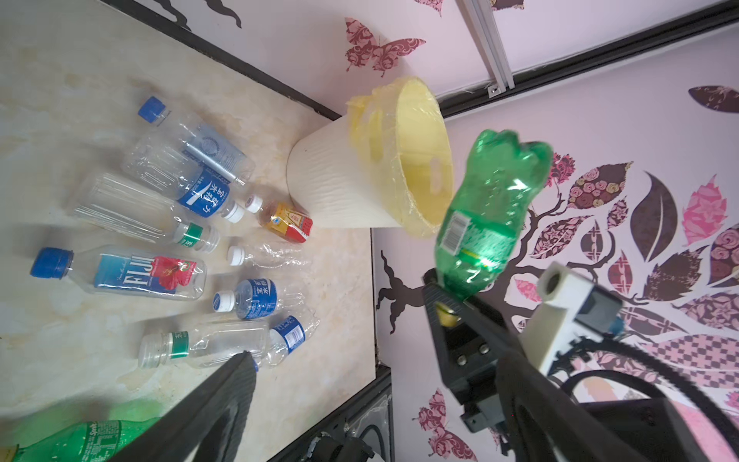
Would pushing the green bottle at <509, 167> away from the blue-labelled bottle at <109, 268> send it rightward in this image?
yes

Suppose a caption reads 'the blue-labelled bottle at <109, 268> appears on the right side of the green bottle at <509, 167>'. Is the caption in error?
yes

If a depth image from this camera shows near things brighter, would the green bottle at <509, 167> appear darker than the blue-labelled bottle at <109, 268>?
no

